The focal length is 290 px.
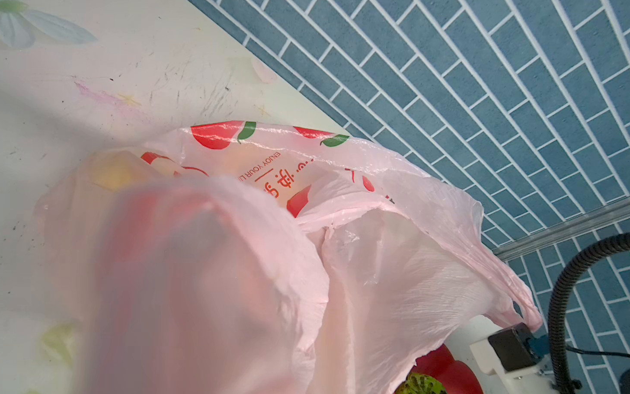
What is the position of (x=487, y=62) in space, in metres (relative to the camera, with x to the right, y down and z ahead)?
(0.301, -0.215, 0.573)

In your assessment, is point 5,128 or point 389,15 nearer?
point 5,128

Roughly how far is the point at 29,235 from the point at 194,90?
10.31 inches

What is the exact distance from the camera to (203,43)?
47.2cm

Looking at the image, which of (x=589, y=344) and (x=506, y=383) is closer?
(x=506, y=383)

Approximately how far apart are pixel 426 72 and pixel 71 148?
0.565 metres

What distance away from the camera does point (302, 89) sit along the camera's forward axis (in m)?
0.619

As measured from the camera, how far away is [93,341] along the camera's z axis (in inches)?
7.87

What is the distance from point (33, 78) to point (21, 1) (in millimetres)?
95

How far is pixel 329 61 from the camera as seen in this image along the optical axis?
58.4 centimetres

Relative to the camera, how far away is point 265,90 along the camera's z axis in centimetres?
51.9

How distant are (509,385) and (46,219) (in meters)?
0.411

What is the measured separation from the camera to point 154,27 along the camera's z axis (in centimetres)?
42.1

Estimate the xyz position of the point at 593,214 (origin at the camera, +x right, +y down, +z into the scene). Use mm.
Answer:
(730, 50, 817)

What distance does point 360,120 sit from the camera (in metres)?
0.661

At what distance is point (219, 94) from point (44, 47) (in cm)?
19.2

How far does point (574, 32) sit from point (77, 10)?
71.2cm

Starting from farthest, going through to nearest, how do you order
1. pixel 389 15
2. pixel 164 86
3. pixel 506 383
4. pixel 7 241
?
pixel 389 15
pixel 164 86
pixel 506 383
pixel 7 241

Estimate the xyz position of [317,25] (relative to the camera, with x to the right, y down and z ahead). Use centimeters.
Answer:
(0.0, -26.9, 54.6)

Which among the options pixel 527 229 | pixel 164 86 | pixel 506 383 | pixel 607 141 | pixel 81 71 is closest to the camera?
pixel 506 383

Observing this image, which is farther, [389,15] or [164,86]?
[389,15]

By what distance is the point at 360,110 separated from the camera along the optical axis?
64.9cm

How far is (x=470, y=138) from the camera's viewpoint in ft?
2.233
